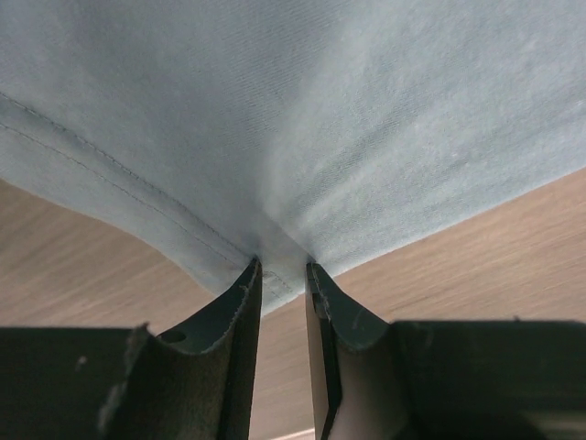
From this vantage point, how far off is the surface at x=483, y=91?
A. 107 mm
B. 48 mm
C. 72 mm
A
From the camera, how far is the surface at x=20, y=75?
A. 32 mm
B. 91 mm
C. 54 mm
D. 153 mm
B
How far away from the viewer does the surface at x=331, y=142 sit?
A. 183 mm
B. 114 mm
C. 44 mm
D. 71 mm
B
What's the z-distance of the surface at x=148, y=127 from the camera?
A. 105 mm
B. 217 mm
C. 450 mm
A
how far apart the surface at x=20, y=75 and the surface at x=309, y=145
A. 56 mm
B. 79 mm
B
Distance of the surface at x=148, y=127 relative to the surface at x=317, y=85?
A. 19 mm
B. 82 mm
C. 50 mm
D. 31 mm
C
